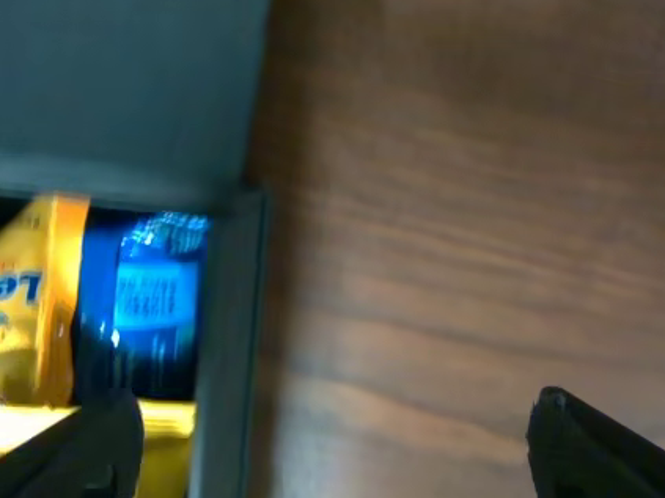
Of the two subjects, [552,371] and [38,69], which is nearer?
[38,69]

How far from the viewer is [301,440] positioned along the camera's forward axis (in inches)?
7.73

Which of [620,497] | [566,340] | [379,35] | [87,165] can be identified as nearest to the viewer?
[620,497]

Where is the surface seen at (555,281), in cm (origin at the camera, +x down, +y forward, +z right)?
(1.2, 18.8, 8.2)

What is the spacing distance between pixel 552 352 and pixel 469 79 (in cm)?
10.6

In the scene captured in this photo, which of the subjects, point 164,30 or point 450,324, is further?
point 450,324

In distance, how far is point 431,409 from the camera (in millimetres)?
196

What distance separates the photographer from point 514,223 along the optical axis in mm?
184

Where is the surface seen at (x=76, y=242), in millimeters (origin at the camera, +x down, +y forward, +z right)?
(-2, 137, -69)

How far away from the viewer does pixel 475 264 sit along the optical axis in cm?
18.6

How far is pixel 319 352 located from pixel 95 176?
11.3 centimetres

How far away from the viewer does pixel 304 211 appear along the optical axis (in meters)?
0.181

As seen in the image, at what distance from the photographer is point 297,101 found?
0.572 ft

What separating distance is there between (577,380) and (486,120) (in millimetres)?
105

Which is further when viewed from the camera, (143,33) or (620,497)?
(143,33)

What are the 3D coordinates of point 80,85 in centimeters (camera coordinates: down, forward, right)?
(-3.4, 10.4, -5.2)

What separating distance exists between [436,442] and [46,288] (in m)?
0.147

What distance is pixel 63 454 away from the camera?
71 millimetres

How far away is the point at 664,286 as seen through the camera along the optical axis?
0.190 metres

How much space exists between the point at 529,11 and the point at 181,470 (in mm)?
181

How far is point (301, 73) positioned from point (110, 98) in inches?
3.23

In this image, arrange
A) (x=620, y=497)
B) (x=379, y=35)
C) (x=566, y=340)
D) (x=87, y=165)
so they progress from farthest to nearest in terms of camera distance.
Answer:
(x=566, y=340) > (x=379, y=35) > (x=87, y=165) > (x=620, y=497)

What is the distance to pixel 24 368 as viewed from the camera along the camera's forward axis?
134mm
